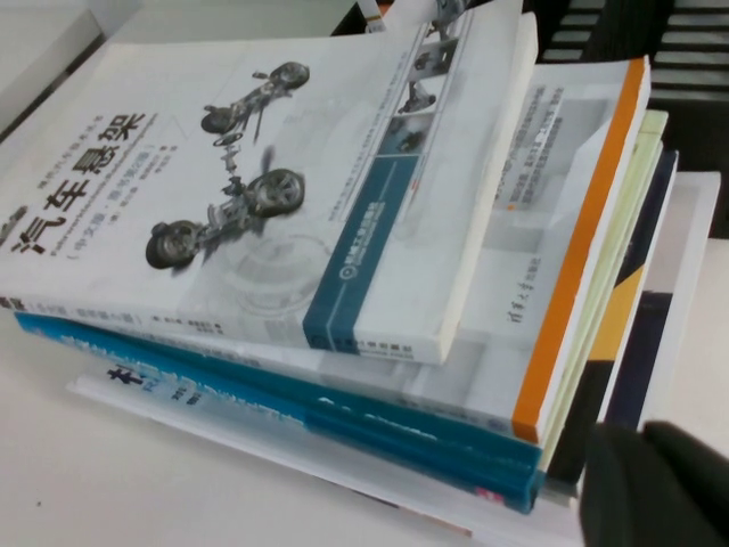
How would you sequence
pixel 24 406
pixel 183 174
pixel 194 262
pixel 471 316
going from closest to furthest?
pixel 471 316 → pixel 194 262 → pixel 183 174 → pixel 24 406

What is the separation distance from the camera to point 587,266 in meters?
0.258

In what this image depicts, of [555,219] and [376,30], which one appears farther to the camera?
[376,30]

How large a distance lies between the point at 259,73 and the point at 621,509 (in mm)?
329

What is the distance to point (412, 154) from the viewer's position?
0.973 feet

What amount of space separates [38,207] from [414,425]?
0.745ft

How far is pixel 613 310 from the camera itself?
281 mm

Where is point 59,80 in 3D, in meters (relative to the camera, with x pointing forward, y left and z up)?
(0.734, 0.318, 0.220)

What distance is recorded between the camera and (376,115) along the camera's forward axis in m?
0.322

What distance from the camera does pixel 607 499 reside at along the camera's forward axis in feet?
0.343

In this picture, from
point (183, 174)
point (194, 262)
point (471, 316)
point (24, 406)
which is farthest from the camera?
point (24, 406)

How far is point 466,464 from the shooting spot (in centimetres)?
23.7

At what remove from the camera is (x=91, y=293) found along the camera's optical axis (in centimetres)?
29.9

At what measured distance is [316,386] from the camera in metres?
0.267

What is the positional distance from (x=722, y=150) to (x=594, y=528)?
0.973ft

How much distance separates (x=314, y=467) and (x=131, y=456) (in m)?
0.113

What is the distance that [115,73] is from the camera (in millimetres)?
418

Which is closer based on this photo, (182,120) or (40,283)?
(40,283)

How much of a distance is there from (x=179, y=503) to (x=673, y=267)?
0.874 ft

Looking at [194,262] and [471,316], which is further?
[194,262]

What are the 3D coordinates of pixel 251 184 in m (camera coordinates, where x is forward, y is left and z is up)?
(0.316, 0.051, 0.048)

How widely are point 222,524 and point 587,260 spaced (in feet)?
0.681

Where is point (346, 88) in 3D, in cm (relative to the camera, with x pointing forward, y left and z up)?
(34.4, 0.8, 10.0)
